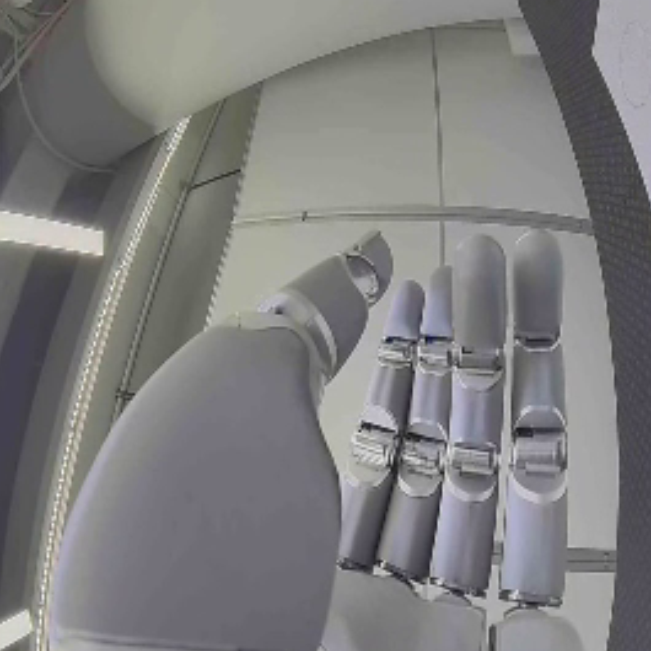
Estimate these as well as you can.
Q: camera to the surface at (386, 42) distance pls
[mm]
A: Roughly 1461 mm.
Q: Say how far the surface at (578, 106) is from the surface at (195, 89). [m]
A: About 1.569 m, straight-line.
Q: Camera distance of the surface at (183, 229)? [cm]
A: The surface at (183, 229) sits about 184.0 cm away.
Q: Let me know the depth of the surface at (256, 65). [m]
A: I'd estimate 1.319 m.
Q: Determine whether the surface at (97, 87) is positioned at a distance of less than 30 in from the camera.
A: no
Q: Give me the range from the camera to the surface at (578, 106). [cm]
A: Depth: 34.4 cm.
